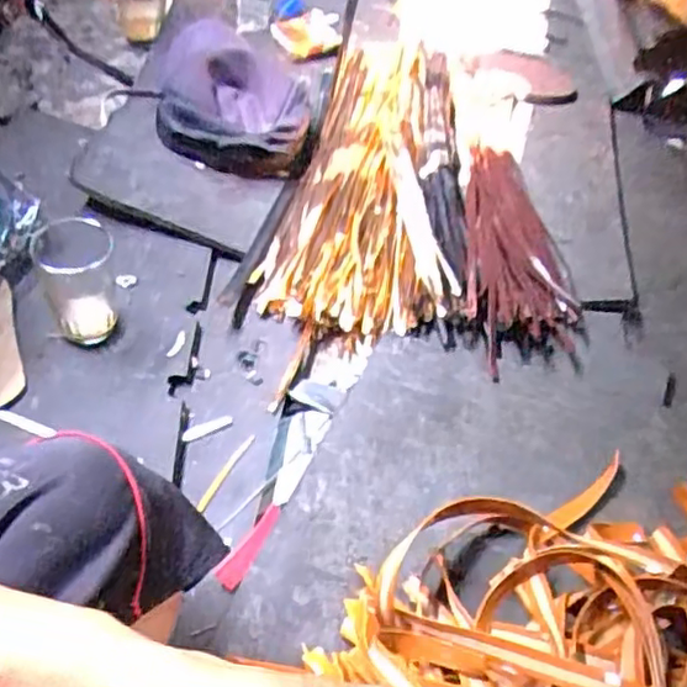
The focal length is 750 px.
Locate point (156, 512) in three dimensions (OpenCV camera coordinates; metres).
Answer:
(-0.110, 0.099, 0.430)

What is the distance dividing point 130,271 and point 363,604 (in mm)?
413

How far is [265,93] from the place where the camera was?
3.063ft

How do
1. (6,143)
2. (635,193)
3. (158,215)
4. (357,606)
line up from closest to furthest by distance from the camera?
(357,606) < (158,215) < (6,143) < (635,193)

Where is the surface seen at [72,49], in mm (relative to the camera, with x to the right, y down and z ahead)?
(-347, -371, 987)

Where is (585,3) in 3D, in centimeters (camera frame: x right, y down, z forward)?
(32.7, -45.8, 108.0)

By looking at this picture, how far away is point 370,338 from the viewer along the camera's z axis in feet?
2.378

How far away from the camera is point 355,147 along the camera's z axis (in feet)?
2.900

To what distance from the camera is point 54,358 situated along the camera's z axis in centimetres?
66.4

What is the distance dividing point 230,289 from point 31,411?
224 mm

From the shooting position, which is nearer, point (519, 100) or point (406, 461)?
point (406, 461)

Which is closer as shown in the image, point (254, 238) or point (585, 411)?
point (585, 411)

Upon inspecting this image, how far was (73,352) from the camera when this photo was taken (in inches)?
26.43

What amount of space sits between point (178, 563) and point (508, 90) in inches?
31.42

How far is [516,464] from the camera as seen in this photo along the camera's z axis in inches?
25.07

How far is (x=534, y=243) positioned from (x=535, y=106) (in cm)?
32.3

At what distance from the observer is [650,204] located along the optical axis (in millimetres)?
969

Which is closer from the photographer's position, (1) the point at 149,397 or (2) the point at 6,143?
(1) the point at 149,397

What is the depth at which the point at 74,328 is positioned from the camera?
65.2 centimetres

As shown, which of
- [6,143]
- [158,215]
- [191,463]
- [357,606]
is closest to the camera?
[357,606]

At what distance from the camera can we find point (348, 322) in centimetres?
72.4

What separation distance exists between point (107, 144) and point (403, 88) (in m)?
0.360

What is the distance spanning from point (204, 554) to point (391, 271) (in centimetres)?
39.2
